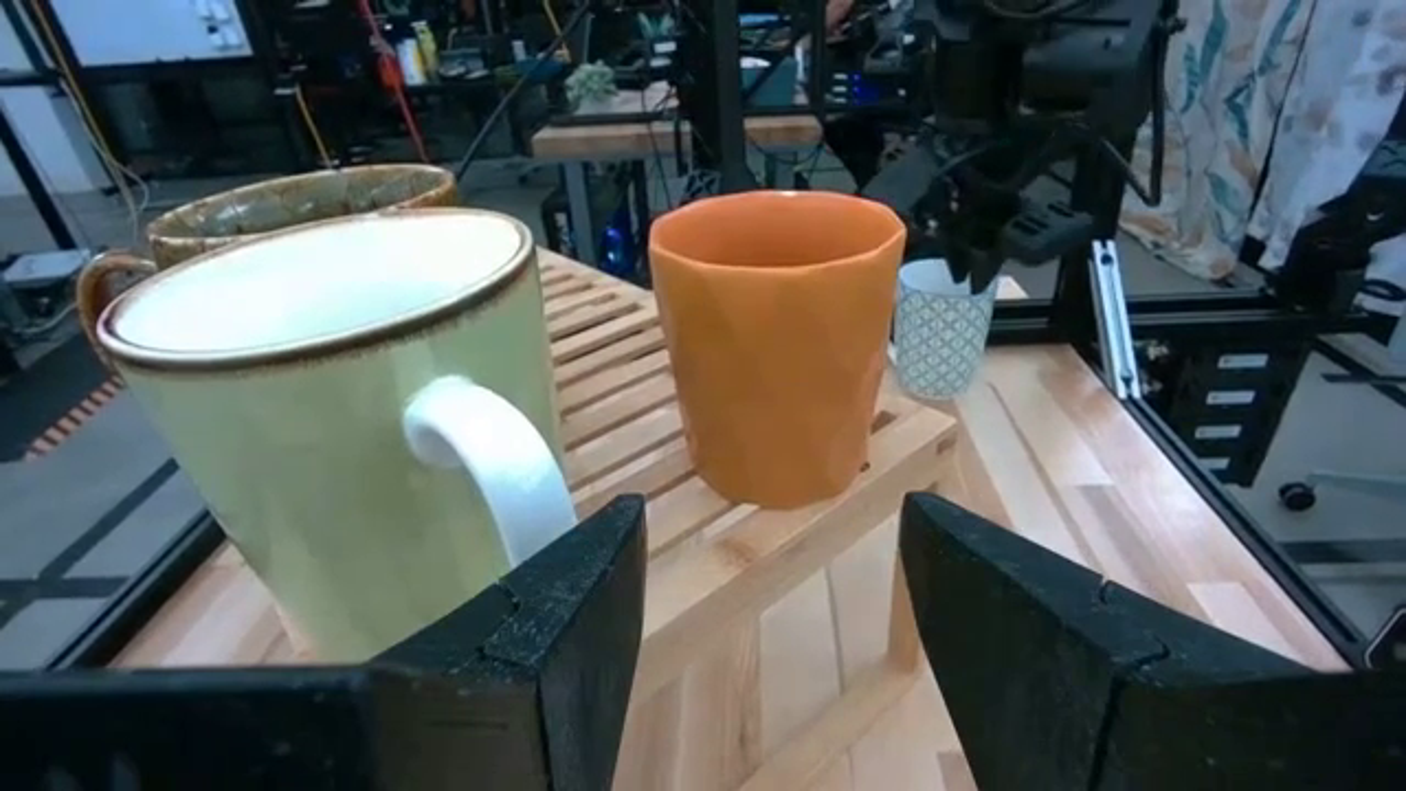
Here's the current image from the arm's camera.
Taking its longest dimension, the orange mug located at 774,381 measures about 120 millimetres.
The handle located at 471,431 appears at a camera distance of 134 millimetres.
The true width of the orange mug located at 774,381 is 74 millimetres.
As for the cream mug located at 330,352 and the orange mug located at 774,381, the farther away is the orange mug.
